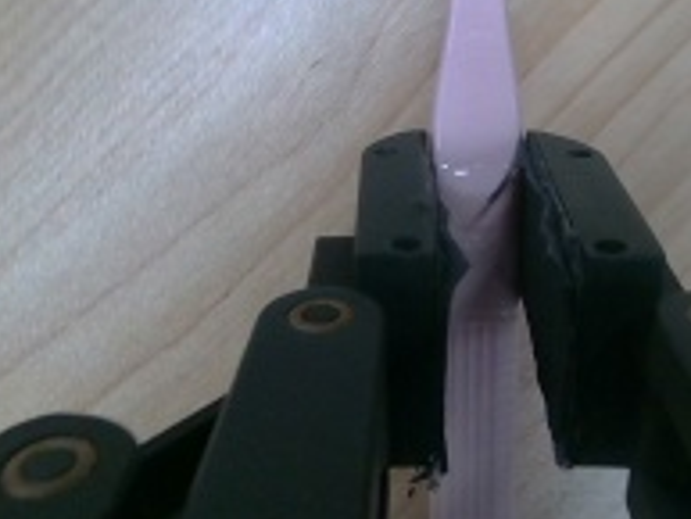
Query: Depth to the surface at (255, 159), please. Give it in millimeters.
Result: 126
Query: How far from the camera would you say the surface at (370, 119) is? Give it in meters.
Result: 0.12
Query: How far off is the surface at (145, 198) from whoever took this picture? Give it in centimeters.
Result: 13
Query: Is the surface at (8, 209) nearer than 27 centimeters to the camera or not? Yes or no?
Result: Yes
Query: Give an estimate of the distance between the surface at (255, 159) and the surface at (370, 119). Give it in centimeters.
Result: 2
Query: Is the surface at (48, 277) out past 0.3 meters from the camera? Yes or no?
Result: No
